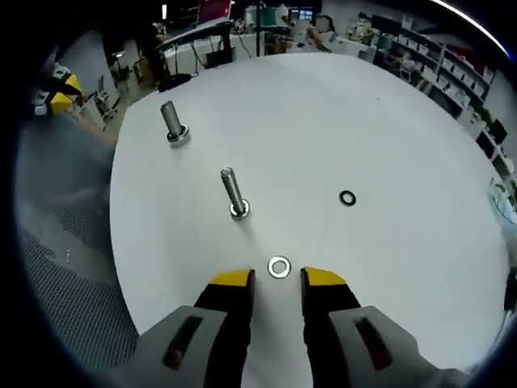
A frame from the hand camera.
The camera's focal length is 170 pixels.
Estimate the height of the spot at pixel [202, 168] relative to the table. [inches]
~0.0 inches

